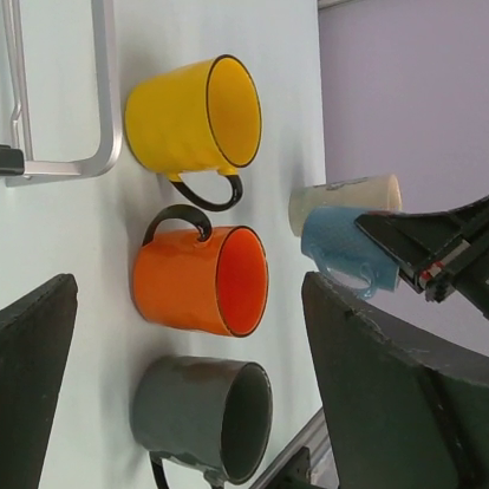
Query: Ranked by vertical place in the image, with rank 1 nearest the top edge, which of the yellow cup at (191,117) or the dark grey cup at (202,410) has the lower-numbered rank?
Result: The yellow cup
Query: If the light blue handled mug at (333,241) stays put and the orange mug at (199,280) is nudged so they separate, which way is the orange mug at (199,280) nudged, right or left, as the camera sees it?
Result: Left
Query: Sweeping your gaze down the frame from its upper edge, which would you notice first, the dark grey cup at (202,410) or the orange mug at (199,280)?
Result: The orange mug
